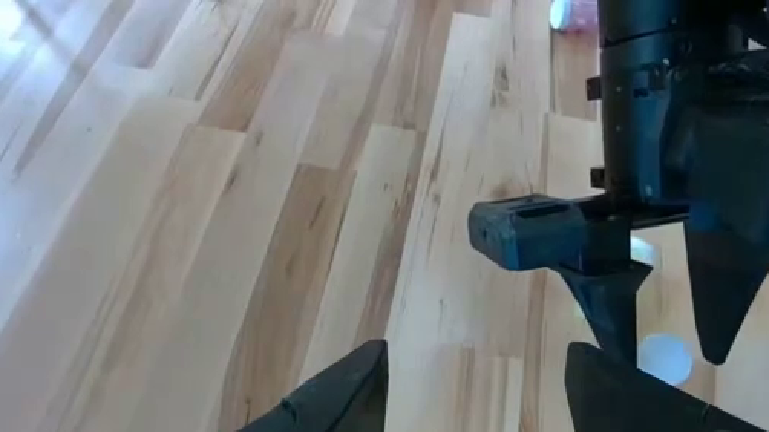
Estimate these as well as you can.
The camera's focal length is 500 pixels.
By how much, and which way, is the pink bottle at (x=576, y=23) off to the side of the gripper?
Right: 10.8 centimeters.
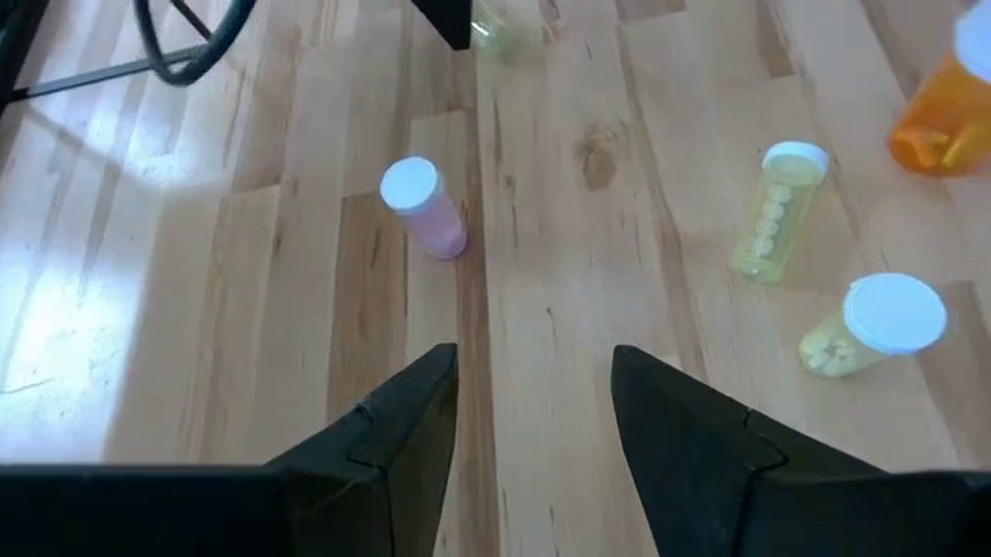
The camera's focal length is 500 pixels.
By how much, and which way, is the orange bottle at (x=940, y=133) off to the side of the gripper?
Right: 18.3 centimeters.
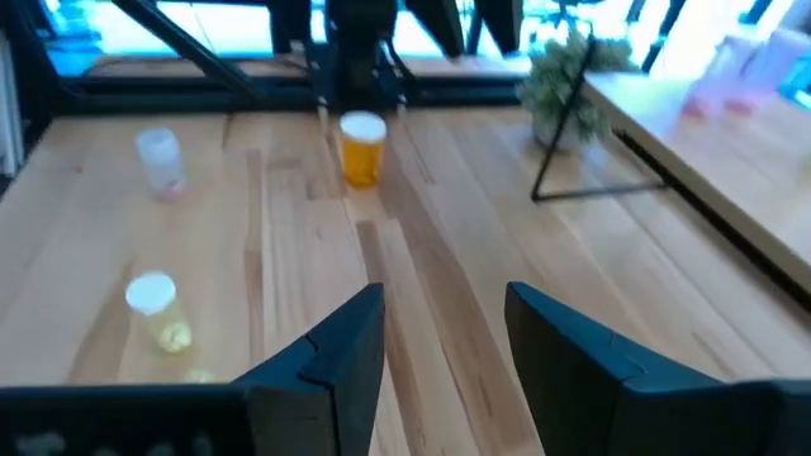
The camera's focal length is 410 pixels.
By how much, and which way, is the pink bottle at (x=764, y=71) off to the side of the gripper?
Right: 27.3 centimeters.
